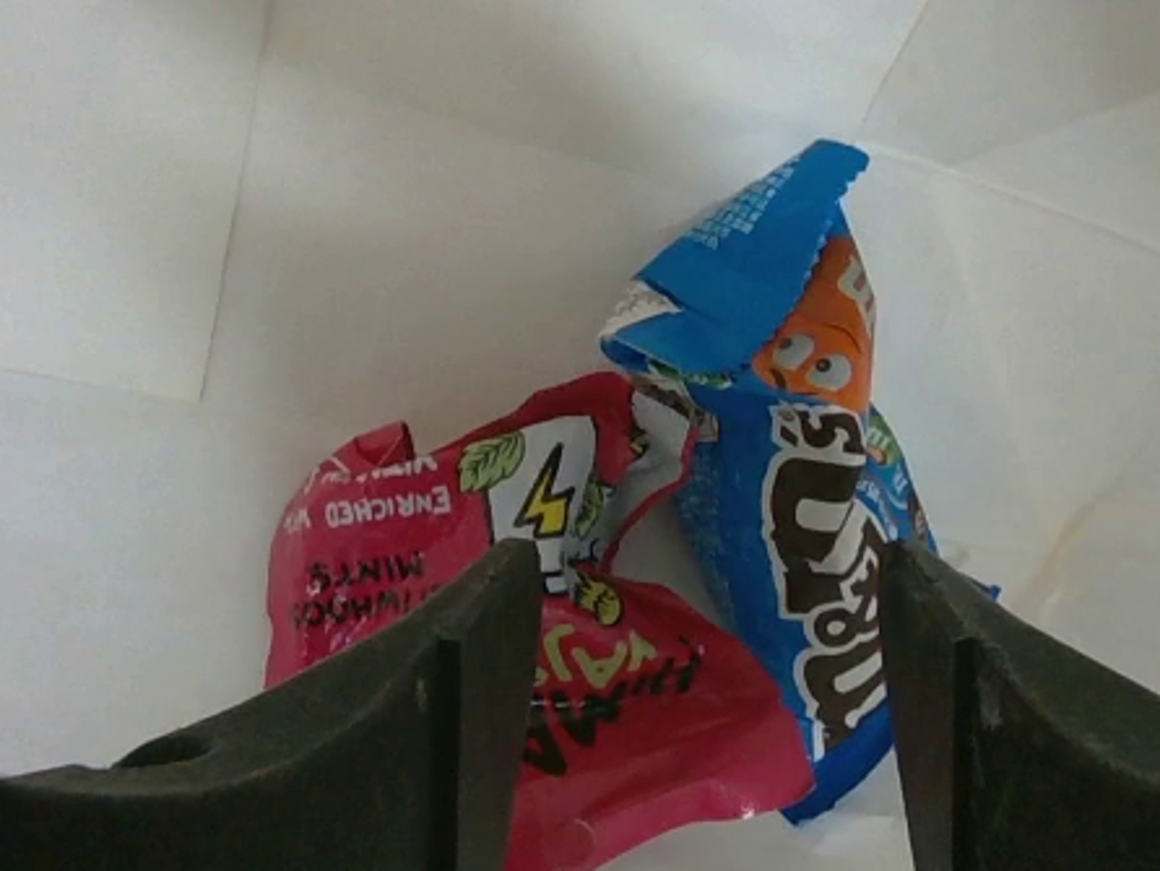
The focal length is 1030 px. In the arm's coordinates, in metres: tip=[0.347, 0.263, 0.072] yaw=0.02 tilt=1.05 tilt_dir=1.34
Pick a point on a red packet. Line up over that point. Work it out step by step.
Red packet: at (388, 547)
Going straight down, the gripper lands at: (625, 560)
Offset right in the picture ~ -0.041 m
Offset up in the picture ~ 0.003 m
Picture right, in the arm's axes = (cos(yaw), sin(yaw)) = (cos(0.02), sin(0.02)) = (1.000, 0.020)
Picture up, in the arm's axes = (-sin(yaw), cos(yaw)) = (-0.020, 1.000)
Move = offset right * picture right + offset up * picture up = -0.041 * (1.000, 0.020) + 0.003 * (-0.020, 1.000) = (-0.041, 0.002) m
Target = tip + move = (0.347, 0.263) + (-0.041, 0.002) = (0.306, 0.265) m
Distance to move = sqrt((-0.041)**2 + 0.002**2) = 0.041 m
Lined up to begin with (within 0.02 m)? 0.041 >= 0.02, so no
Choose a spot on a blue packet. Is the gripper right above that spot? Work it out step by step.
Blue packet: at (812, 529)
Going straight down, the gripper lands at: (625, 560)
Offset right in the picture ~ 0.028 m
Offset up in the picture ~ 0.005 m
Picture right, in the arm's axes = (cos(yaw), sin(yaw)) = (cos(0.02), sin(0.02)) = (1.000, 0.020)
Picture up, in the arm's axes = (-sin(yaw), cos(yaw)) = (-0.020, 1.000)
Move = offset right * picture right + offset up * picture up = 0.028 * (1.000, 0.020) + 0.005 * (-0.020, 1.000) = (0.028, 0.006) m
Target = tip + move = (0.347, 0.263) + (0.028, 0.006) = (0.375, 0.269) m
Distance to move = sqrt(0.028**2 + 0.006**2) = 0.029 m
Lined up (within 0.02 m)? 0.029 >= 0.02, so no
